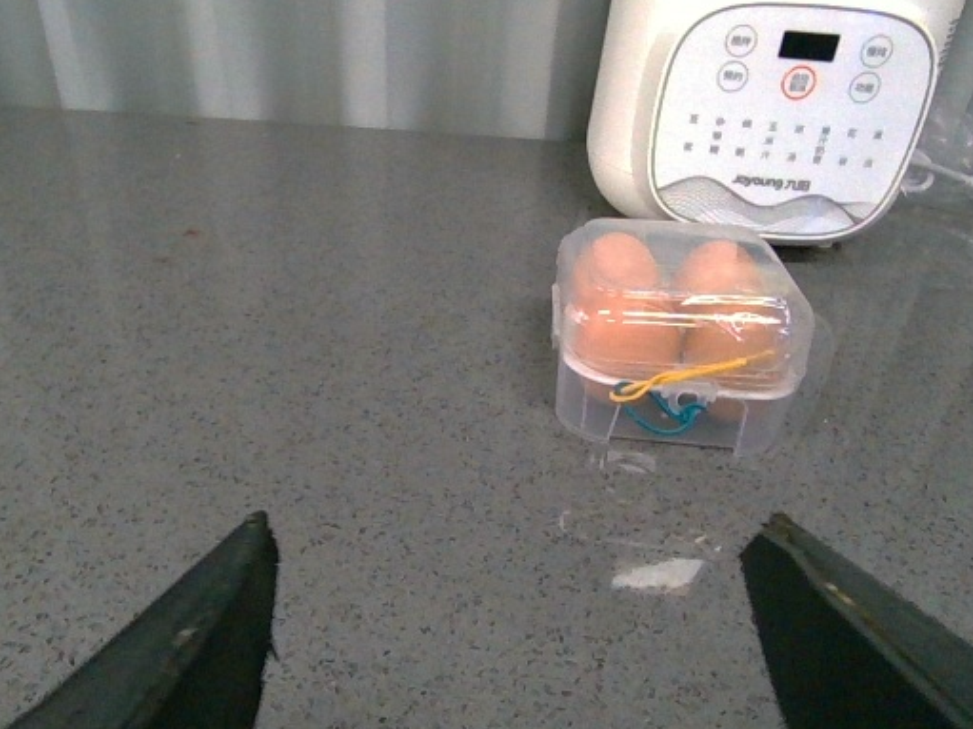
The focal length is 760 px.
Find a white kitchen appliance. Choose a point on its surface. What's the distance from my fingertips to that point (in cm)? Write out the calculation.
Where the fingertips would meet: pixel (507, 541), depth: about 10.2 cm
White kitchen appliance: pixel (777, 44), depth: about 42.4 cm
Ahead = object depth - fingertip depth = 42.4 - 10.2 = 32.2 cm
Right of the fingertips: about 18.0 cm
Down from the fingertips: about -21.0 cm
Total distance = sqrt(ahead^2 + right^2 + down^2) = sqrt(32.2^2 + 18.0^2 + (-21.0)^2) = 42.4 cm
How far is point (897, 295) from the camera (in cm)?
47.1
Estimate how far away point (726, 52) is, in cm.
43.0
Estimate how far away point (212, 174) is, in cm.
61.1
